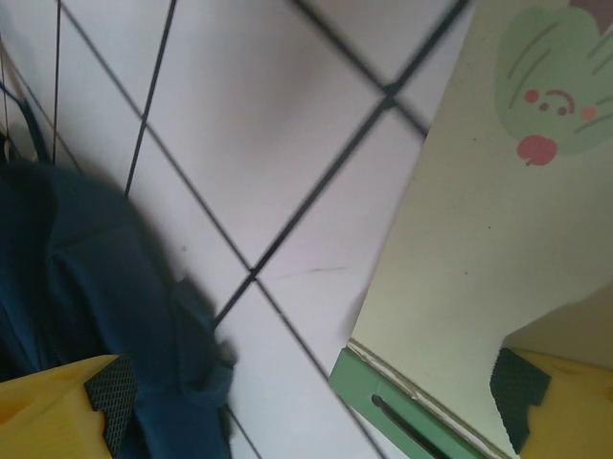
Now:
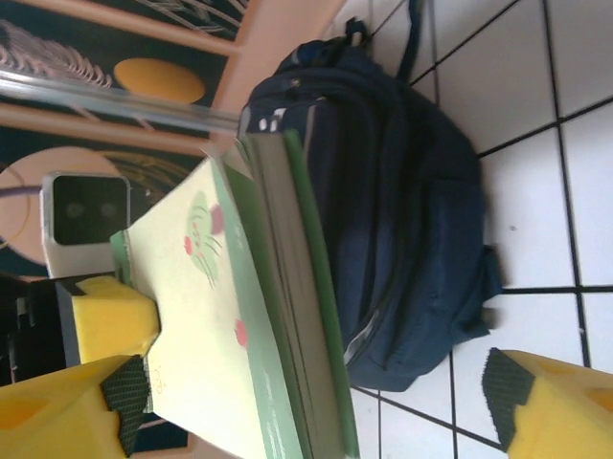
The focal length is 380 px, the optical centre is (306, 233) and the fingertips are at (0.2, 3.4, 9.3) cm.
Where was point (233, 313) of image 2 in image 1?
out of view
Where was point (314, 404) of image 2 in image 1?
out of view
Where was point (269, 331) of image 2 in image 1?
out of view
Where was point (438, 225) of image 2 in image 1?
[89, 295]
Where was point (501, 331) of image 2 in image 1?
[243, 361]
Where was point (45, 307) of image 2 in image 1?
out of view
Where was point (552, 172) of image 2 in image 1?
[171, 175]
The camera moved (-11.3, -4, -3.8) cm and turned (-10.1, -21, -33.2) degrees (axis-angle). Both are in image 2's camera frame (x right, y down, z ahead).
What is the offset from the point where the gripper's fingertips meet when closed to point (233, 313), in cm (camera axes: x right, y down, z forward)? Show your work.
Match in image 1: out of view, so can't triangulate
Depth ≈ 10.6 cm
Right of the camera = (x - centre x) * depth / focal length = (233 - 306) * 10.6 / 380 = -2.0 cm
Down from the camera = (y - centre y) * depth / focal length = (313 - 233) * 10.6 / 380 = 2.2 cm
Offset = (right, down, depth) - fingertips = (-2.0, 2.2, 10.6) - (0.2, 3.4, 9.3) = (-2.2, -1.2, 1.3) cm
Between the fingers? no
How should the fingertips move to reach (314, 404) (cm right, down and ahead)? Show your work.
Match in image 1: out of view, so can't triangulate
Depth ≈ 9.3 cm
Right of the camera = (x - centre x) * depth / focal length = (314 - 306) * 9.3 / 380 = 0.2 cm
Down from the camera = (y - centre y) * depth / focal length = (404 - 233) * 9.3 / 380 = 4.2 cm
Offset = (right, down, depth) - fingertips = (0.2, 4.2, 9.3) - (0.2, 3.4, 9.3) = (0.0, 0.8, 0.0) cm
Between the fingers? yes
